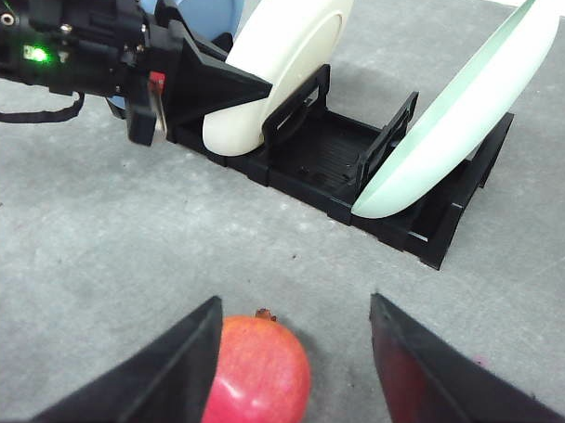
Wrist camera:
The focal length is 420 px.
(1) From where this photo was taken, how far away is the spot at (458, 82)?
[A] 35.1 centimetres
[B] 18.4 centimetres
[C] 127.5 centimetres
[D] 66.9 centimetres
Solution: A
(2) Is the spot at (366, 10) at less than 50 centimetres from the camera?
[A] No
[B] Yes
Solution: A
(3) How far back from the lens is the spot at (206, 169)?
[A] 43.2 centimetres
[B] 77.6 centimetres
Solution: A
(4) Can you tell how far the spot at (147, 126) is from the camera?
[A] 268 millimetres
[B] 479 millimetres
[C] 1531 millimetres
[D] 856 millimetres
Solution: A
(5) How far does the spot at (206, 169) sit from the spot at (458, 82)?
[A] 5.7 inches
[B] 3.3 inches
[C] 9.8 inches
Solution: C
